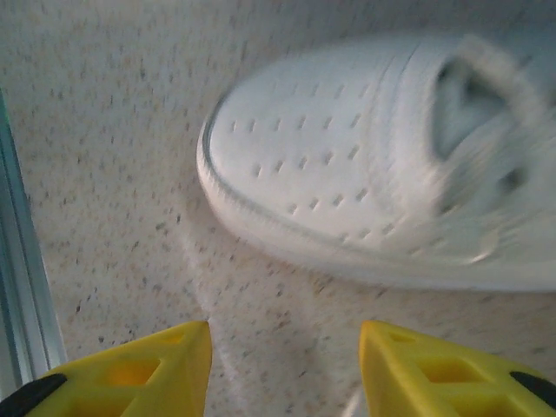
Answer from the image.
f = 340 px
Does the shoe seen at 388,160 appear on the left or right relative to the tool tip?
Right
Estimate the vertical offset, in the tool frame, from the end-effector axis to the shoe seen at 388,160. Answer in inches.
1.9 inches up
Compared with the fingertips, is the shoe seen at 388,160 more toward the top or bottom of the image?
Top
